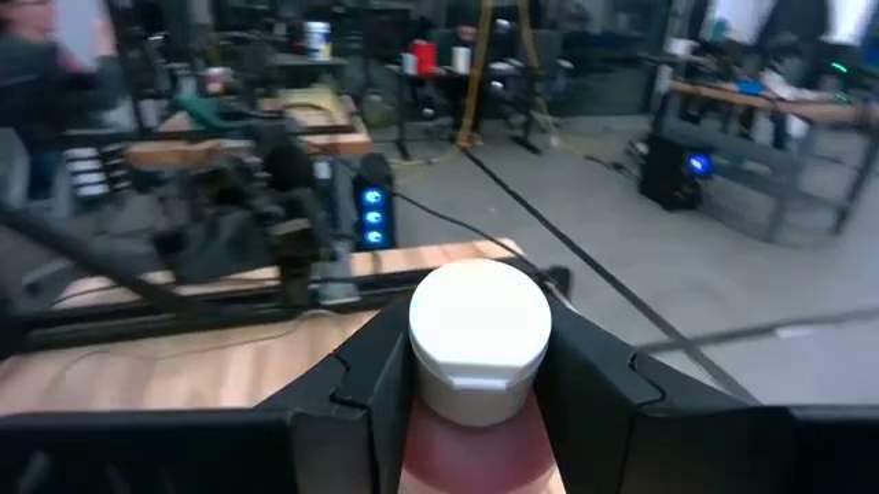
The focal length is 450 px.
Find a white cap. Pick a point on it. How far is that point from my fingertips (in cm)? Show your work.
Where the fingertips would meet: pixel (481, 322), depth ≈ 10.9 cm
White cap: pixel (481, 317), depth ≈ 8.9 cm
Forward = object depth - fingertip depth = 8.9 - 10.9 = -2.0 cm
Right of the fingertips ≈ -0.2 cm
Down from the fingertips ≈ -0.4 cm
Total distance = √(forward² + right² + down²) = √((-2.0)² + (-0.2)² + (-0.4)²) = 2.0 cm
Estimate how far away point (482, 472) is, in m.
0.09
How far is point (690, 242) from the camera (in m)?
2.90
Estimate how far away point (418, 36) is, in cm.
435.6
